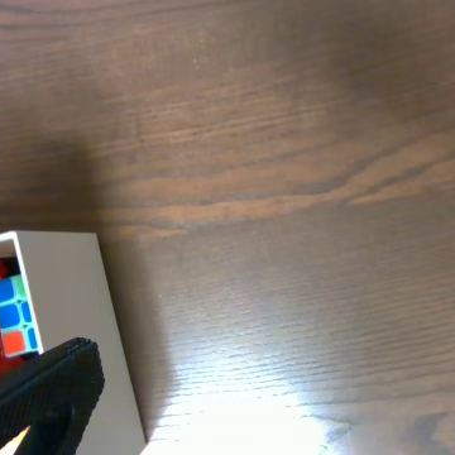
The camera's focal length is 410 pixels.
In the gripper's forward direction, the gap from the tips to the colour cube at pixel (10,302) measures 0.17 metres.
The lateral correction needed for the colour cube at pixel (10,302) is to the left.
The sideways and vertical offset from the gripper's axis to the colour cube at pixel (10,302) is 0.20 metres to the left and 0.10 metres down.
